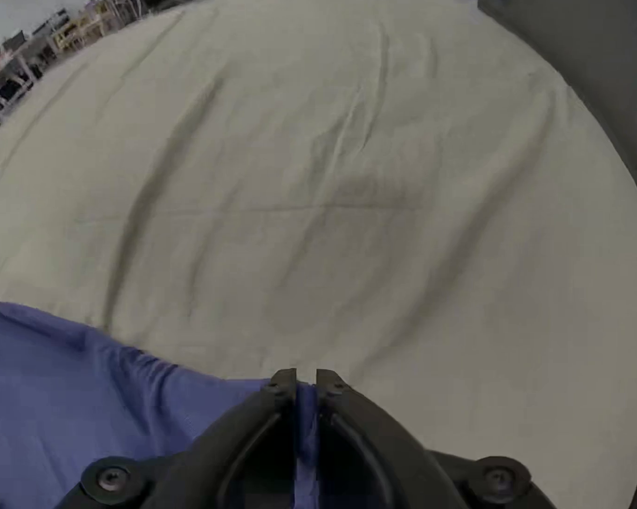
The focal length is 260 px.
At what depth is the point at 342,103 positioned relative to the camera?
0.786 feet

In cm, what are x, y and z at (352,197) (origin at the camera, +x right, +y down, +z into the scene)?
(2.5, -4.2, 19.3)

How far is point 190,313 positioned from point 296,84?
25.8 cm

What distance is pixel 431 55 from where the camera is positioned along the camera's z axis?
29.8 centimetres

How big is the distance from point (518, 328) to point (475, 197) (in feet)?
0.35

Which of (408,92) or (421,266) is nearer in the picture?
(421,266)

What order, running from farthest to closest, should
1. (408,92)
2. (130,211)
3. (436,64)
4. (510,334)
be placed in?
(436,64), (408,92), (130,211), (510,334)

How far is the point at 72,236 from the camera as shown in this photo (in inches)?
7.48

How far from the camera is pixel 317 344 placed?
6.02 inches

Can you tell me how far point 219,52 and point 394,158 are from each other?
1.097ft

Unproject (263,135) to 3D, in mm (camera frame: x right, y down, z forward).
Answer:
(-49, -109, 223)

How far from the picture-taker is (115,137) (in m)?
0.24

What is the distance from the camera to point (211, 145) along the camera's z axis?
0.22 m

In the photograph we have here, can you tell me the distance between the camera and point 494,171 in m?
0.20

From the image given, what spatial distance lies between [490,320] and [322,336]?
115 mm

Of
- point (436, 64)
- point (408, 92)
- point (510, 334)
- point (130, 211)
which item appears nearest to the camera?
point (510, 334)

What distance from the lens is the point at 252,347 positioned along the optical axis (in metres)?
0.15

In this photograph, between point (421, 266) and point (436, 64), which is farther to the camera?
point (436, 64)

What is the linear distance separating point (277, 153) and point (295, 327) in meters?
0.14

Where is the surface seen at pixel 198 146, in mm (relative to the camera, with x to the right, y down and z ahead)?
(-113, -103, 222)

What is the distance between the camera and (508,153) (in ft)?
0.70

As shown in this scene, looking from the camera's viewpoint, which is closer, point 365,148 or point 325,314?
point 325,314

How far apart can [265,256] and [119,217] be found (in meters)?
0.15
